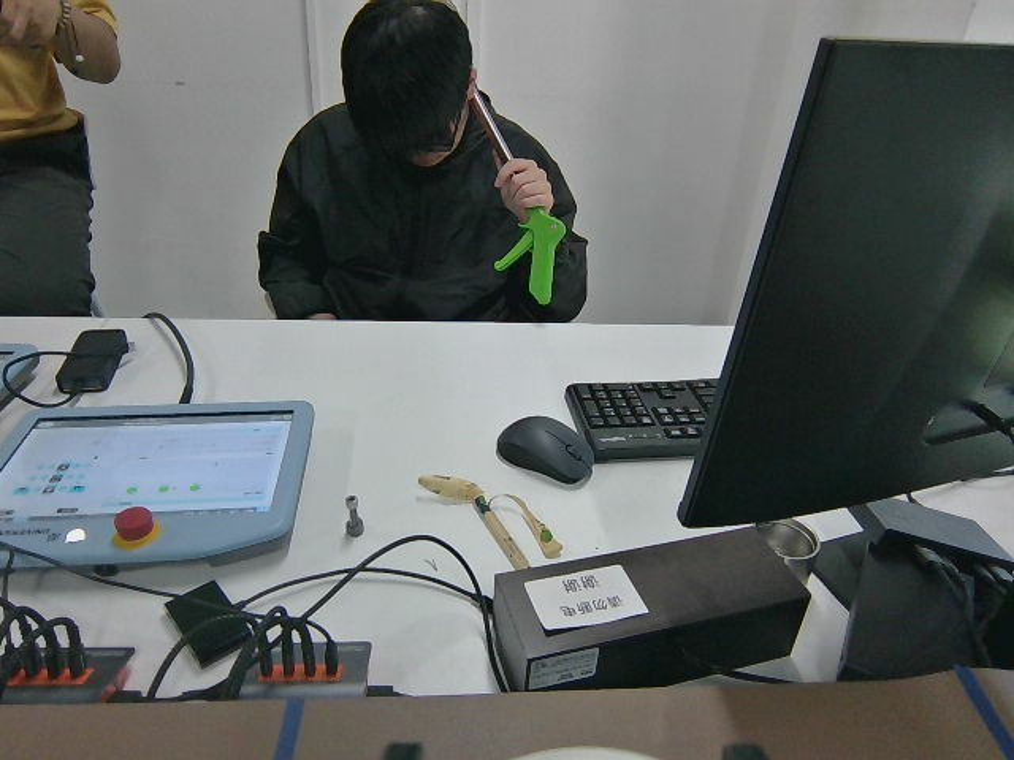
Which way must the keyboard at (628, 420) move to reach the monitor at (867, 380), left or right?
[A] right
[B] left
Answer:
[A]
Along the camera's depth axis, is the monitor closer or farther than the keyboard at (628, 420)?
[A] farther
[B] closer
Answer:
[B]
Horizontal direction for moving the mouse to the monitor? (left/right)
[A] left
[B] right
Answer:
[B]
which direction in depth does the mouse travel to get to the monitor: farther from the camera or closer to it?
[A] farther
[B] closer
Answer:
[B]
